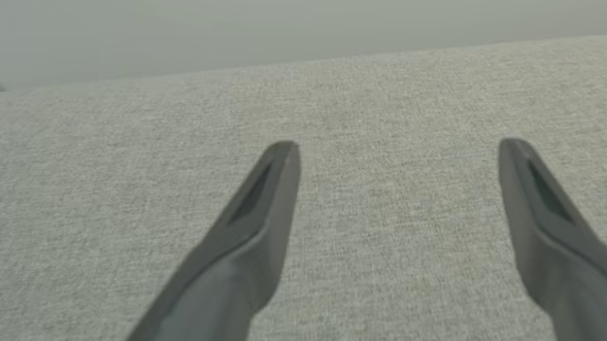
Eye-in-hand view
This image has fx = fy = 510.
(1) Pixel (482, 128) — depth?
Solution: About 0.228 meters.
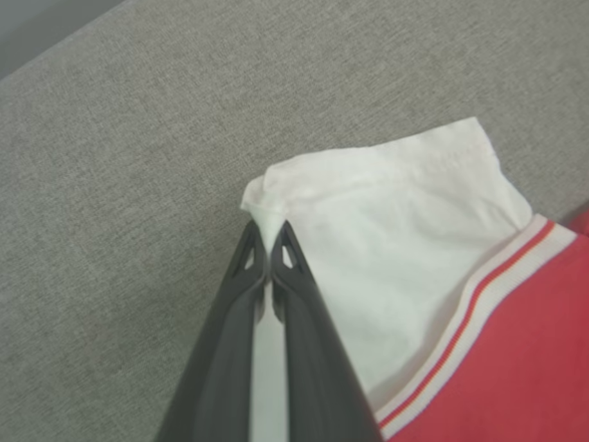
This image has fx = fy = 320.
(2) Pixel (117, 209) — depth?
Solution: About 0.126 meters.
